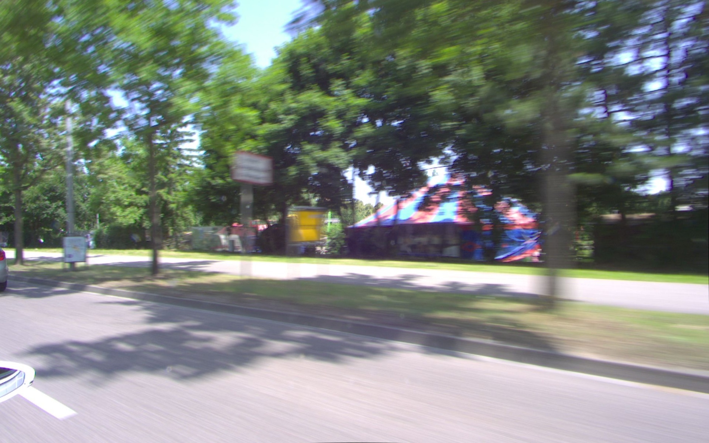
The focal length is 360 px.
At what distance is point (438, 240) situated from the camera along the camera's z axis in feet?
62.9

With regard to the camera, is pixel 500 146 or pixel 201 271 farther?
pixel 500 146

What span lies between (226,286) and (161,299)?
1.33 metres

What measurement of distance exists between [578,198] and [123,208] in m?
30.2

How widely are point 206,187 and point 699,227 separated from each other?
900 inches

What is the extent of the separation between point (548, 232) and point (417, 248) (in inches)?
576

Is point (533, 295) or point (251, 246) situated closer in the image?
point (533, 295)

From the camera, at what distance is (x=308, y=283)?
8934 millimetres

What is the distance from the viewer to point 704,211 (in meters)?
13.1

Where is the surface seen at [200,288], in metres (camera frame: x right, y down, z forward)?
(-3.58, 1.35, 8.41)

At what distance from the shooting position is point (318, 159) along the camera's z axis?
15440mm

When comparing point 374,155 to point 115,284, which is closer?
point 115,284

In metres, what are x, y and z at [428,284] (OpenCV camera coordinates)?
(1.75, 1.28, 8.66)

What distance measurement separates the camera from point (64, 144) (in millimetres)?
14503

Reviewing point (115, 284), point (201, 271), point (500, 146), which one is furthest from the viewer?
point (500, 146)

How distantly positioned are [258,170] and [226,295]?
8.52ft

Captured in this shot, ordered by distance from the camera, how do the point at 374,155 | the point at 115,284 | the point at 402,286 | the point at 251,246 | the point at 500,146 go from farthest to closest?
the point at 251,246 → the point at 374,155 → the point at 500,146 → the point at 115,284 → the point at 402,286

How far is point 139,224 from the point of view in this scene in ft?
108

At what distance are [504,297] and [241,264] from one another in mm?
9586

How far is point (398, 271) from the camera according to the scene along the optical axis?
10.5m

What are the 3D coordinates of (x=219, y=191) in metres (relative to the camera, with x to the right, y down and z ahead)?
(-7.87, -2.04, 20.99)

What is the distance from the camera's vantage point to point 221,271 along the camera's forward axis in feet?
37.8

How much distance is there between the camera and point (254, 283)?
9.07 metres
